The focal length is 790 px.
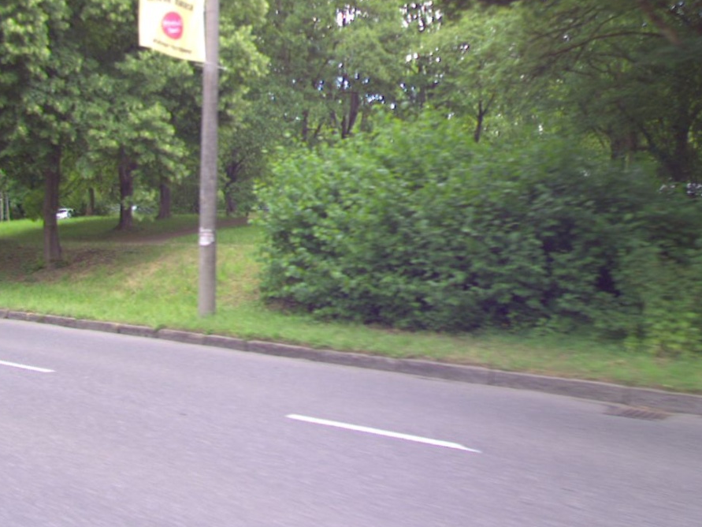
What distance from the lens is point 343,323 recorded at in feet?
37.7

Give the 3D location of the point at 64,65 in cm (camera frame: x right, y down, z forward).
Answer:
(-670, -451, 1799)

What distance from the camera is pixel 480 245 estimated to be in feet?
34.5

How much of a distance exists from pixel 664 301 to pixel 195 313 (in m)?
7.85

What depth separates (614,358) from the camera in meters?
8.89

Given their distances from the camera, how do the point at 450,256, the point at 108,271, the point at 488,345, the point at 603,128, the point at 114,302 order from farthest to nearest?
the point at 603,128, the point at 108,271, the point at 114,302, the point at 450,256, the point at 488,345

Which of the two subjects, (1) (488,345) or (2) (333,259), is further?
(2) (333,259)

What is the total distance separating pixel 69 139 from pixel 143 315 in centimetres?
680

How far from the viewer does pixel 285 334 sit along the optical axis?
10.7m

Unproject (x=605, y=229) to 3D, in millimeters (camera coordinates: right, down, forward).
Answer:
(3306, -427, 10308)

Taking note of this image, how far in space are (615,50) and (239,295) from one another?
17.0 metres

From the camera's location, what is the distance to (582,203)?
11200mm

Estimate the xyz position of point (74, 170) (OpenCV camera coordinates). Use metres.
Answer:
(-7.10, -2.31, 19.91)

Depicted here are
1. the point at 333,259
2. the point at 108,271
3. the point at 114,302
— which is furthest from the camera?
the point at 108,271

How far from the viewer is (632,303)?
34.6ft

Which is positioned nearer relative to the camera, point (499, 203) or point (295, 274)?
point (499, 203)

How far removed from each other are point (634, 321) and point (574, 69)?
63.1 feet

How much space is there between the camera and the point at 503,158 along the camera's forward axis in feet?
43.8

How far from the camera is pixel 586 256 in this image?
10.7 m

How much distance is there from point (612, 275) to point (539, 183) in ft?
5.65

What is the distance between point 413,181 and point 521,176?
1.92 meters

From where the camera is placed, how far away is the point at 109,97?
18.3 metres
